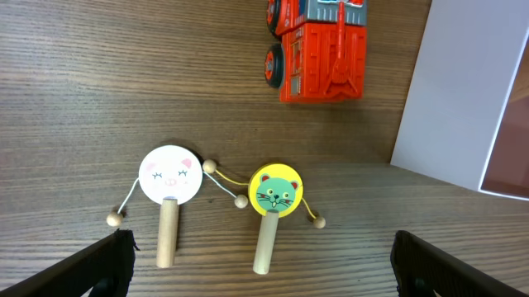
Looking at this photo, what's the depth of the cat-face drum @ [276, 185]? I need it in mm.
=> About 239 millimeters.
The gripper needs to line up with the cat-face drum @ [276, 185]; what side-to-side move does that take? I need it in mm.
=> Right: 11 millimeters.
